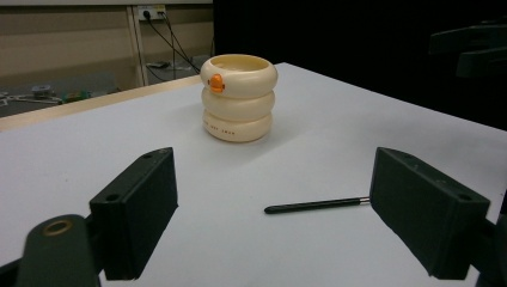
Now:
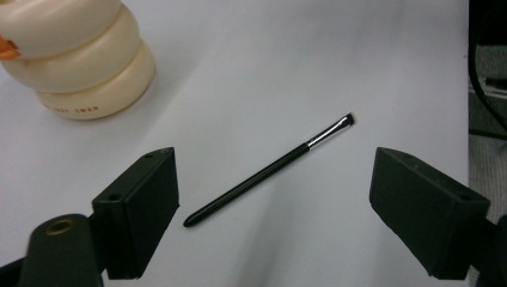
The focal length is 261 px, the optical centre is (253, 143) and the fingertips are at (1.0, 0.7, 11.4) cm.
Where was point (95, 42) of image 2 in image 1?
[252, 99]
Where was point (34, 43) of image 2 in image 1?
[231, 89]
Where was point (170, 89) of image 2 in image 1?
[275, 142]
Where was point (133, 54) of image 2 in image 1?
[264, 115]
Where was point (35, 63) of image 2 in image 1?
[222, 99]
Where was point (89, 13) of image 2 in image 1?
[259, 86]
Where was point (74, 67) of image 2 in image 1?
[235, 107]
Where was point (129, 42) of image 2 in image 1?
[266, 108]
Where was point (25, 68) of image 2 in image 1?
[216, 100]
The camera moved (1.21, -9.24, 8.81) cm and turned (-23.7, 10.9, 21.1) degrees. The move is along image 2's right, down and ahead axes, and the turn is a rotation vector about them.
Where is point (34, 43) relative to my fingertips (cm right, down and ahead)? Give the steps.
Match in image 1: (231, 89)
Lens distortion: small
Corrected for the turn = (231, 89) rotated by (23.7, -10.9, -21.1) degrees = (125, -20)
Shift in x = 125 - 34 = 91 px
Pixels from centre = 125 - 253 = -128 px
Depth = (focal length · move right - pixels from centre · move ahead) / shift = (261 · 1.21 - (-128) · 8.81) / 91 = (315.81 - (-1127.68)) / 91 = 1443.49 / 91 = 15.9 cm
Right of the camera ≈ -13.6 cm
Down from the camera ≈ -6.2 cm
Offset = (right, down, depth) - fingertips = (-13.6, -6.2, 15.9) - (1.0, 0.7, 11.4) = (-14.6, -6.9, 4.5) cm
Between the fingers? no
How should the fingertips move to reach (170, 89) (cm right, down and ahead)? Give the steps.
Match in image 1: (275, 142)
Lens distortion: small
Corrected for the turn = (275, 142) rotated by (23.7, -10.9, -21.1) degrees = (202, 30)
Shift in y = 30 - 89 = -59 px
Pixels from centre = 30 - 143 = -113 px
Depth = (focal length · move down - pixels from centre · move ahead) / shift = (261 · (-9.24) - (-113) · 8.81) / (-59) = (-2411.64 - (-995.53)) / (-59) = -1416.11 / (-59) = 24.0 cm
Right of the camera ≈ -7.7 cm
Down from the camera ≈ -5.1 cm
Offset = (right, down, depth) - fingertips = (-7.7, -5.1, 24.0) - (1.0, 0.7, 11.4) = (-8.7, -5.8, 12.6) cm
Between the fingers? no
